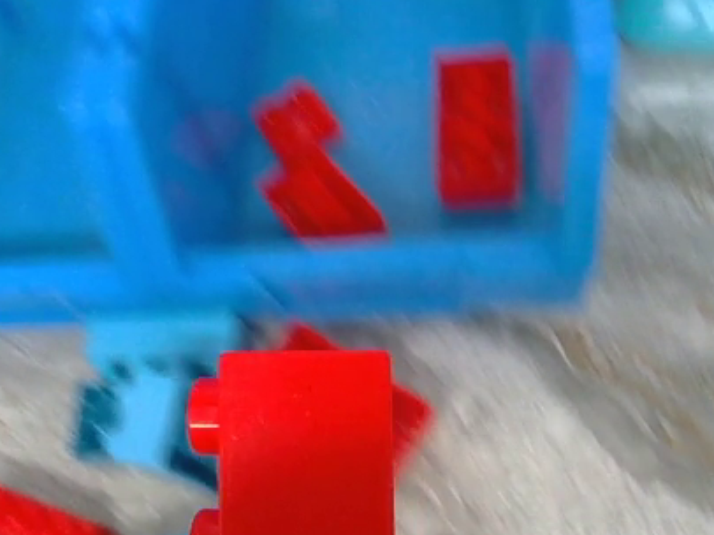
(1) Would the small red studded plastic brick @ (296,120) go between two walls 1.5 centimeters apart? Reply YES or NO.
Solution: NO.
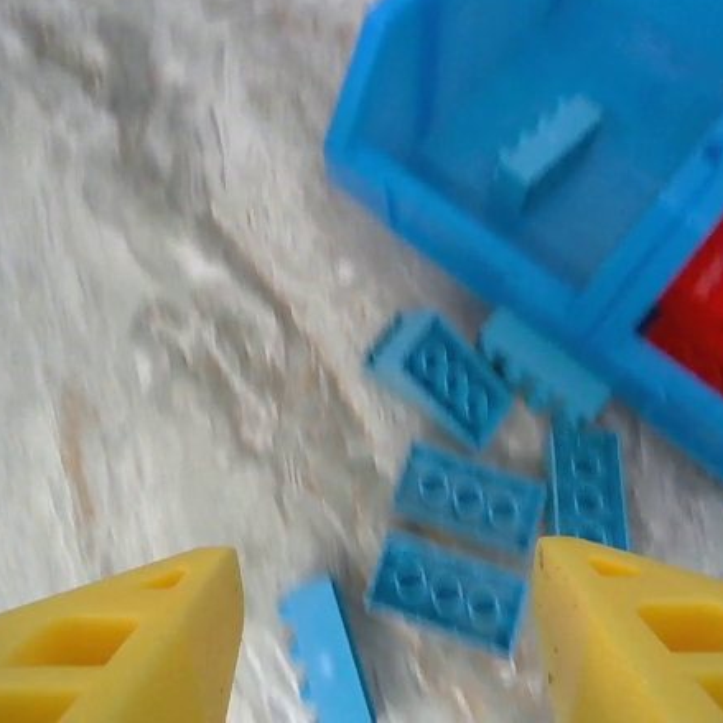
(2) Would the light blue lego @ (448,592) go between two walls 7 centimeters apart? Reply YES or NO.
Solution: YES.
